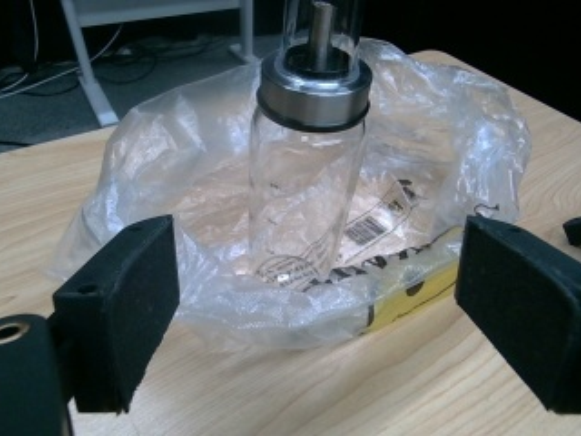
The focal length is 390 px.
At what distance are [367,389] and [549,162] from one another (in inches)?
13.48

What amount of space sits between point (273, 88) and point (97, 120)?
152.3 cm

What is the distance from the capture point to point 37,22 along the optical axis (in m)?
1.568

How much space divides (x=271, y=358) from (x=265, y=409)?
1.23 inches

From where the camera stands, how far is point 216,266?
18.9 centimetres

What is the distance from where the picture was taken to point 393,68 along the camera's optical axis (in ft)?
1.089

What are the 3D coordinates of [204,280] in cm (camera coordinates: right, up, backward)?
(-4.0, -2.9, -18.2)

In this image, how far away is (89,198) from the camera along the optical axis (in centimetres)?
21.0

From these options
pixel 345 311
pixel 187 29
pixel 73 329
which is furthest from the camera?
pixel 187 29

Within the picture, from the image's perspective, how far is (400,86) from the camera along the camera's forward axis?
33.3 cm

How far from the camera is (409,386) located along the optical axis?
0.809ft

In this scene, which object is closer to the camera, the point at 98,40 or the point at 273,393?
the point at 273,393

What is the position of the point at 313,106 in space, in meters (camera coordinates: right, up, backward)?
(0.009, 0.046, -0.162)

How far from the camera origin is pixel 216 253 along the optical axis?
11.80 inches

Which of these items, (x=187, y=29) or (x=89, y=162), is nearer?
(x=89, y=162)

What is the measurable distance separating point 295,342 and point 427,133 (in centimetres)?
25.0

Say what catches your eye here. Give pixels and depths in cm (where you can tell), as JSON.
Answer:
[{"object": "glass bottle", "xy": [305, 171]}, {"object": "plastic bag", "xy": [438, 137], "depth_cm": 37.4}]

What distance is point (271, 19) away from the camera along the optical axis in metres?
2.121
